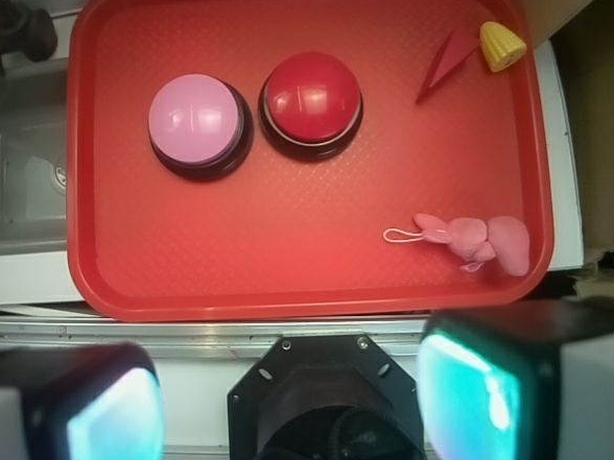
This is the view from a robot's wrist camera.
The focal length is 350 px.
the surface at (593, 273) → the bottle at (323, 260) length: not in the image
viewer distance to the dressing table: not in this picture
